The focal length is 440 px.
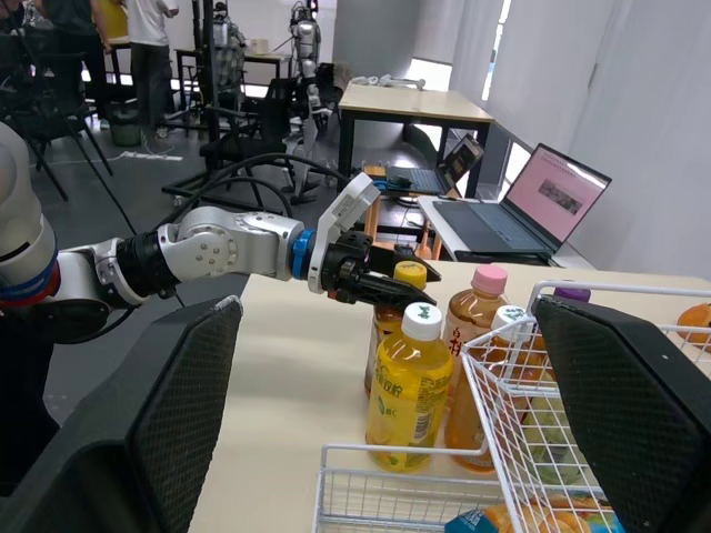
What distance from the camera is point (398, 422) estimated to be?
0.35 m

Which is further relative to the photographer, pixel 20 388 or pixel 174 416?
pixel 20 388

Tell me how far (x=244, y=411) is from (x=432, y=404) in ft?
0.64

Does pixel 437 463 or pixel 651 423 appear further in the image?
pixel 437 463

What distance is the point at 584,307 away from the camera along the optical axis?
0.290 feet

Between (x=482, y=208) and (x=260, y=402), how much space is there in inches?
40.16

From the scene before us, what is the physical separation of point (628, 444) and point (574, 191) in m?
1.12

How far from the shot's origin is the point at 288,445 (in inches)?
15.67

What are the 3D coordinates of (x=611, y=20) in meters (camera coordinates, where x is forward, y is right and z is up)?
(1.167, 0.692, 0.681)

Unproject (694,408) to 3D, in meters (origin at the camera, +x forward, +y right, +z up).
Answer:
(0.061, 0.048, -0.020)

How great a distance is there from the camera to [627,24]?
1089mm

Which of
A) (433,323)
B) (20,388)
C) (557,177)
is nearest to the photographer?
(433,323)

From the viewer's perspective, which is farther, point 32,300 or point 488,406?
point 32,300

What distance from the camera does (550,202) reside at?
1.12 meters

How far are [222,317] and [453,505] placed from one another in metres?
0.34

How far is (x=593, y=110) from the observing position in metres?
1.23

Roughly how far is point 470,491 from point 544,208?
93.0cm

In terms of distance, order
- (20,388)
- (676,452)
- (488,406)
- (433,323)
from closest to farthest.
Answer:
(676,452)
(488,406)
(433,323)
(20,388)

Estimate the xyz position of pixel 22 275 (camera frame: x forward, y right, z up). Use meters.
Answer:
(0.325, -0.254, -0.005)

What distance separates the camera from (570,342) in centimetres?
9.0

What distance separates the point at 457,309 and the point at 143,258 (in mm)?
287

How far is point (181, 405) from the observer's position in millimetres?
70

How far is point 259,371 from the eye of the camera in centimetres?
47.8
